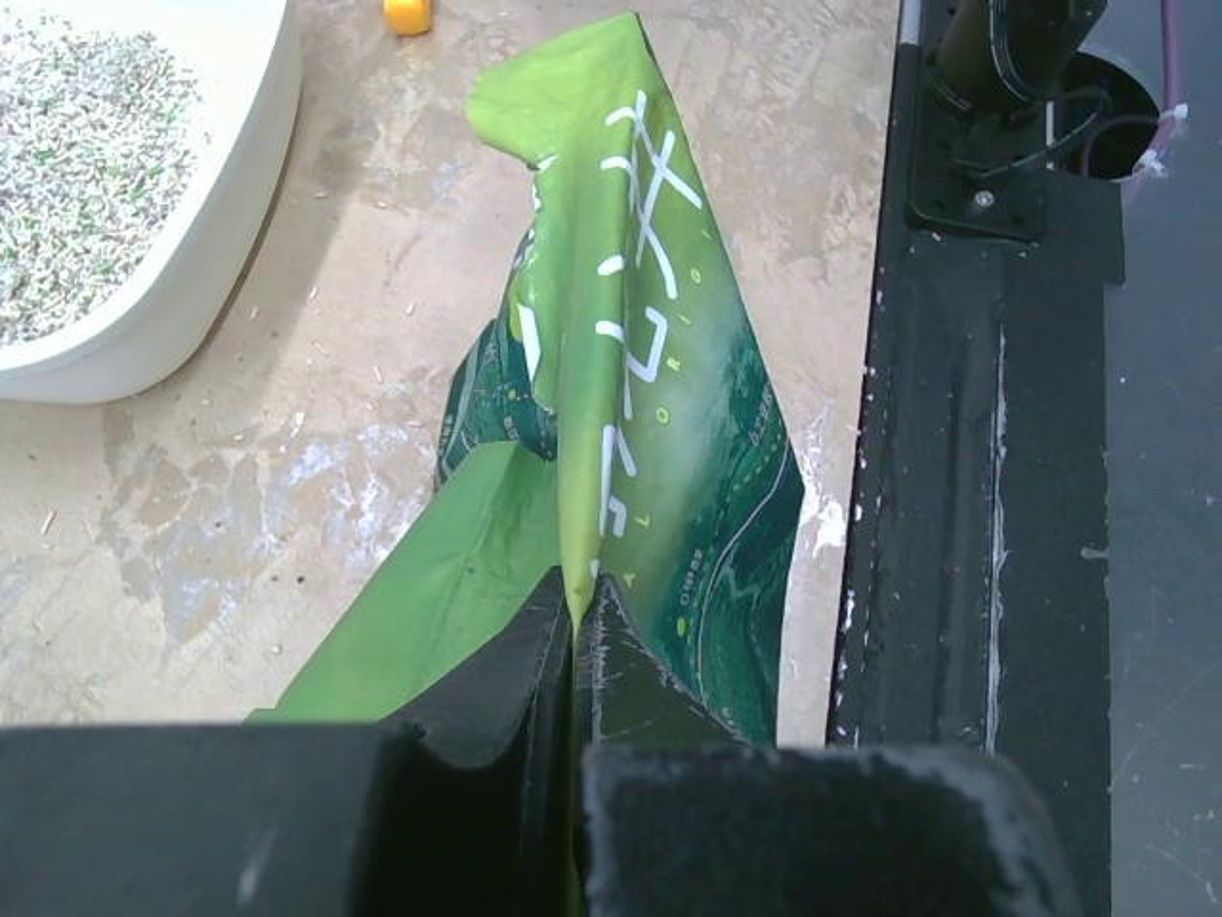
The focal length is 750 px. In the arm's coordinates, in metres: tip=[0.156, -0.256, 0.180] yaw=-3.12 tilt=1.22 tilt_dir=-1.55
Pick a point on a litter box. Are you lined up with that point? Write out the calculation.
Litter box: pixel (117, 339)
Where the gripper would land if lowered vertically: (582, 587)
Offset right in the image: about -0.180 m
Offset up in the image: about 0.114 m
Image right, in the arm's axes = (cos(yaw), sin(yaw)) = (cos(-3.12), sin(-3.12)) = (-1.000, -0.022)
Image up, in the arm's axes = (-sin(yaw), cos(yaw)) = (0.022, -1.000)
Move = offset right * image right + offset up * image up = -0.180 * (-1.000, -0.022) + 0.114 * (0.022, -1.000) = (0.183, -0.110) m
Goal = tip + move = (0.156, -0.256) + (0.183, -0.110) = (0.339, -0.366) m
Distance to move = sqrt(0.183^2 + (-0.110)^2) = 0.214 m
Lined up (within 0.02 m)? 0.214 >= 0.02, so no
